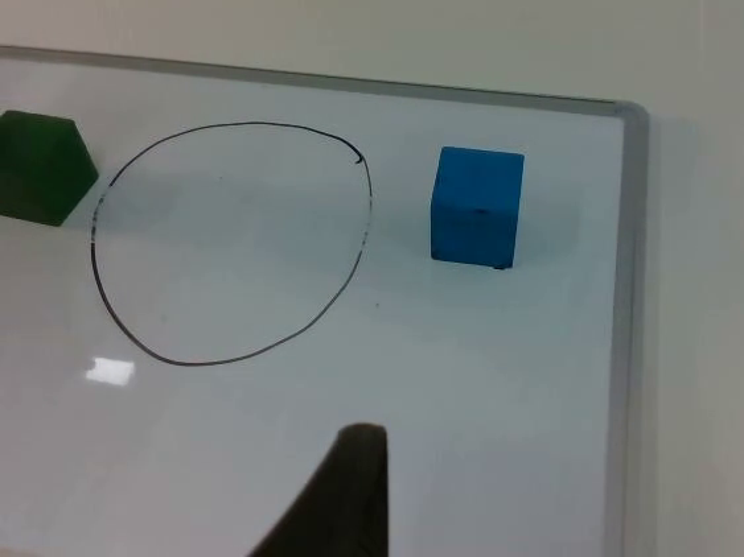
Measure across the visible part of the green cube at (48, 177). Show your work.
True span ≈ 6.7 cm
Edges: (48, 116), (48, 223)
Span in the image = 223 - 116 = 107 px
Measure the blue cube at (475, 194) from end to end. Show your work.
True span ≈ 6.5 cm
Edges: (469, 263), (480, 151)
Span in the image = √((480 - 469)² + (263 - 151)²) = 113 px
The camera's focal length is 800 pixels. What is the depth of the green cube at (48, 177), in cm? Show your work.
Distance from the camera = focal length × true span / span in the image = 800 × 6.7 / 107 = 50.1 cm
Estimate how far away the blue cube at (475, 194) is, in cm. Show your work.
Distance from the camera = focal length × true span / span in the image = 800 × 6.5 / 113 = 46.0 cm
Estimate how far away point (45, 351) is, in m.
0.453
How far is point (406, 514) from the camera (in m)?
0.378
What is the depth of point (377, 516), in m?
0.099
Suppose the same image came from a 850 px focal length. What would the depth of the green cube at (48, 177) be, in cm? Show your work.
Distance from the camera = focal length × true span / span in the image = 850 × 6.7 / 107 = 53.2 cm
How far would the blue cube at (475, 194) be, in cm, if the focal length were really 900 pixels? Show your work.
Distance from the camera = focal length × true span / span in the image = 900 × 6.5 / 113 = 51.8 cm
